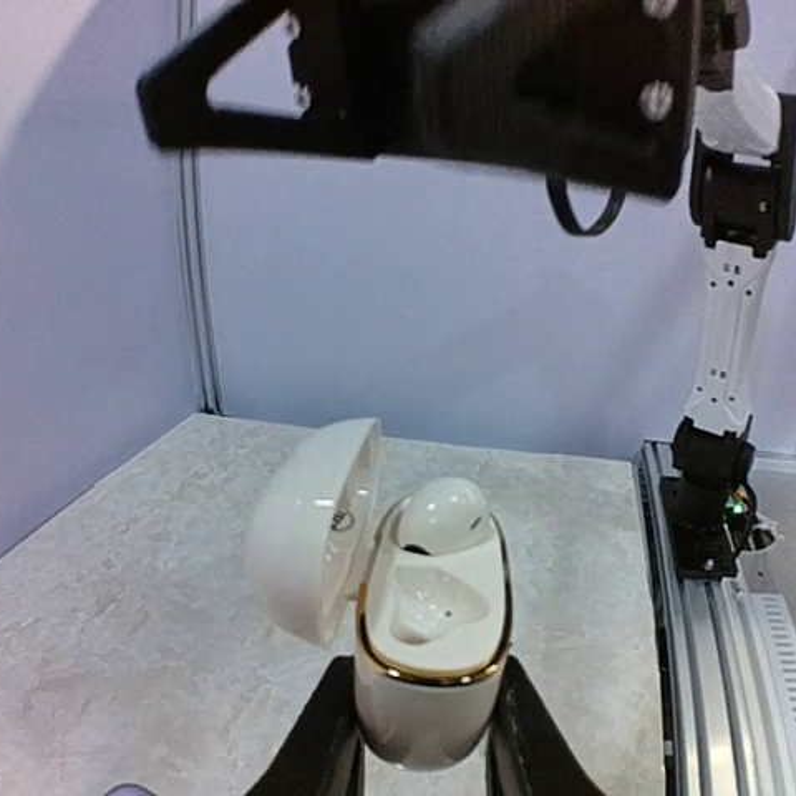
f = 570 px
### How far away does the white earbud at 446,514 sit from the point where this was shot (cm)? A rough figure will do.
8

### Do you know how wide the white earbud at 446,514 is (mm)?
13

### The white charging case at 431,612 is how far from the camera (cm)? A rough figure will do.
7

